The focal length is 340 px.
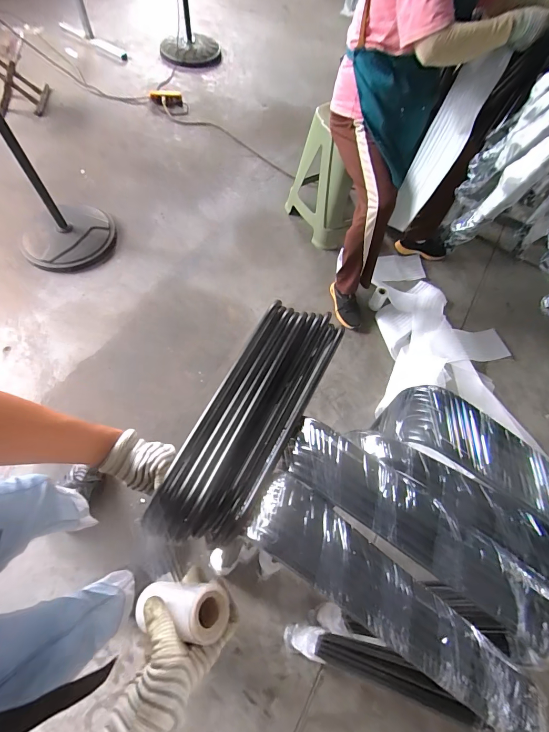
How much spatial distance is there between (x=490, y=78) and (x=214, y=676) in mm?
1811

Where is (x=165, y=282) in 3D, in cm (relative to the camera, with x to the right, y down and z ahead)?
(-48.1, -37.0, 150.3)

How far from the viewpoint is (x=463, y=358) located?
1355mm

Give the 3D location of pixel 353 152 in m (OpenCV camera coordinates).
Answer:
(0.267, -0.719, 1.150)

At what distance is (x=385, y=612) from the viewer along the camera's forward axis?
31.8 cm

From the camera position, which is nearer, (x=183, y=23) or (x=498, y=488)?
(x=498, y=488)

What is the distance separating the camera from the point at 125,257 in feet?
5.074

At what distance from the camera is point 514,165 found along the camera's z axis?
70.6 cm

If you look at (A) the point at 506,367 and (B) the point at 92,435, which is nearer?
(B) the point at 92,435

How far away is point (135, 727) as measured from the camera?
26.3 centimetres

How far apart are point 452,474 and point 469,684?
0.183 m

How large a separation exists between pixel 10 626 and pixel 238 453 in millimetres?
411

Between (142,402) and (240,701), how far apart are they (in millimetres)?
922

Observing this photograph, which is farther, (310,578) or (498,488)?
(498,488)

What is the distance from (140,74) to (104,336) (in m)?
1.719

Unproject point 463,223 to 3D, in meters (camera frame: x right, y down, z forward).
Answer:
(0.453, -0.342, 0.818)

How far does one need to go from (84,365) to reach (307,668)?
1.206 metres

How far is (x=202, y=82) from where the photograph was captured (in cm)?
190.9

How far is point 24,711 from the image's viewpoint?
33.2 centimetres

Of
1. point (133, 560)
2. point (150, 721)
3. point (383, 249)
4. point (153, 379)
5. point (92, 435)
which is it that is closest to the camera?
point (150, 721)

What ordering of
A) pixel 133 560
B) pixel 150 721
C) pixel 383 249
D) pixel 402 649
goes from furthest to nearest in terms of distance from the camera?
pixel 383 249
pixel 133 560
pixel 402 649
pixel 150 721

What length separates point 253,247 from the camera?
1.719 meters

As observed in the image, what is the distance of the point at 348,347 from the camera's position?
143.0 cm
